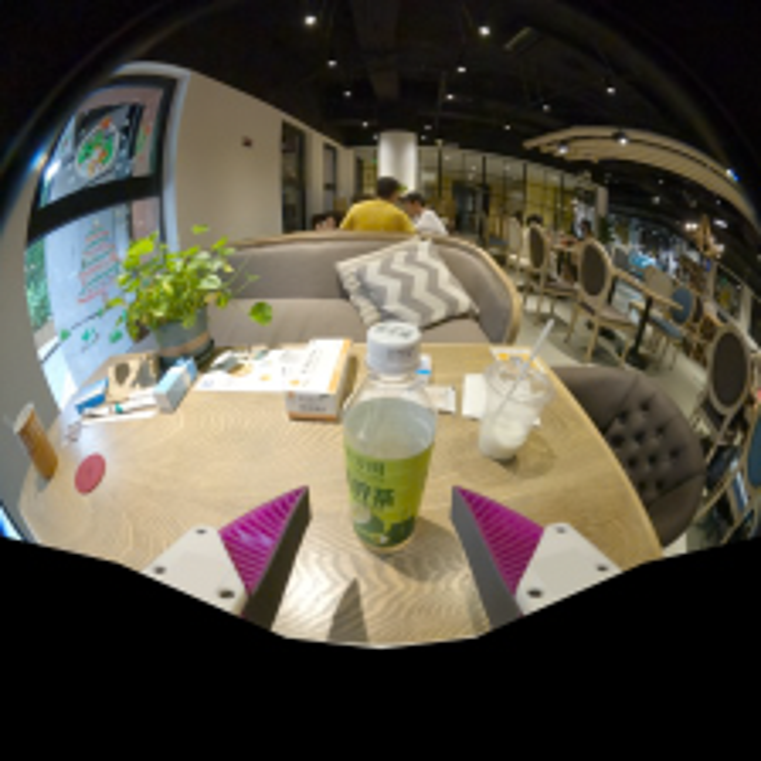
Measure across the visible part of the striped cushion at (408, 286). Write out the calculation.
Real size ≈ 43.4 cm
Edges: (354, 303), (448, 274)
Apparent size = sqrt((448 - 354)^2 + (303 - 274)^2) = 98 px
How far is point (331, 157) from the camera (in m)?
4.594
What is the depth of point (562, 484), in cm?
31.7
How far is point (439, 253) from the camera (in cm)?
131.9
